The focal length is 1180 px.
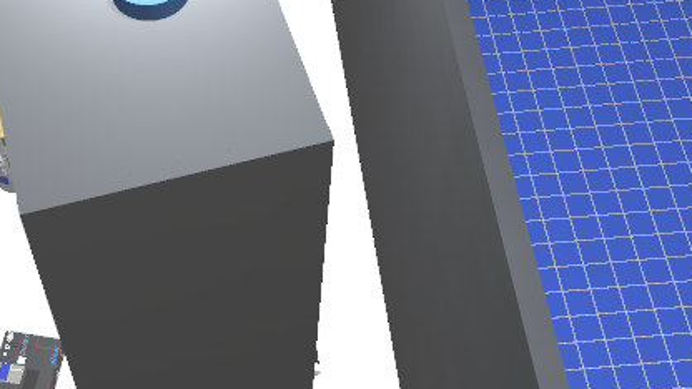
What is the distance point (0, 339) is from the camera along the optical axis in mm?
1415

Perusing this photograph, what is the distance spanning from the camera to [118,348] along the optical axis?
1045mm

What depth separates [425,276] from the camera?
1.193 metres

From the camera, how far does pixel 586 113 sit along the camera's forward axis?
2.513m

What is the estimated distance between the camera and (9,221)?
1.506 meters

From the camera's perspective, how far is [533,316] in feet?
2.778

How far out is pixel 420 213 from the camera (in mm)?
1190

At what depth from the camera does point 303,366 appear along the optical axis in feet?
3.947

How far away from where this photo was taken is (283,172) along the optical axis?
89.1cm
